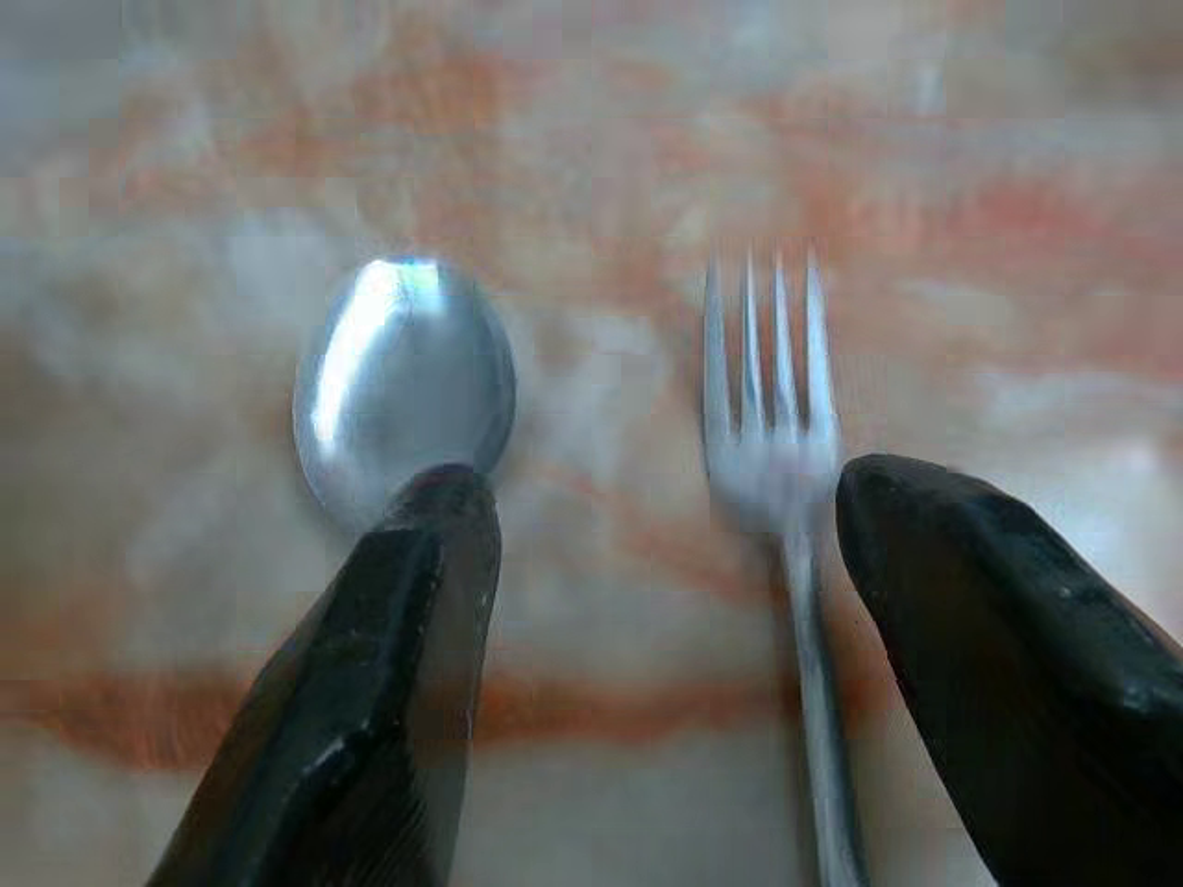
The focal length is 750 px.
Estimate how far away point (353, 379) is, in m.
0.13
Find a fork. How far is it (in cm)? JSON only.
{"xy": [769, 470], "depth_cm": 12.7}
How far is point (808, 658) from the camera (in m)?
0.11
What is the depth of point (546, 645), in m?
0.11
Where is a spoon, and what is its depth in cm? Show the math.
Pixel: (403, 383)
Edge pixels: (294, 431), (503, 332)
Apparent span = √((503 - 294)² + (431 - 332)²) = 231 px
True span ≈ 4.2 cm
Depth = focal length × true span / apparent span = 750 × 4.2 / 231 = 13.6 cm
